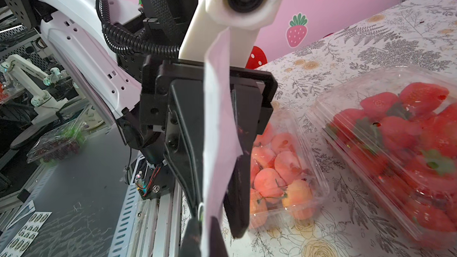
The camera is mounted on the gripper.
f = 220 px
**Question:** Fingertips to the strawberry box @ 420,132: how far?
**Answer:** 290 mm, roughly.

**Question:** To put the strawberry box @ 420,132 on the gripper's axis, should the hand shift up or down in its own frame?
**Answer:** You'd move down.

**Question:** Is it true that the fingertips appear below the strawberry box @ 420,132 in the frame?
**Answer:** Yes.

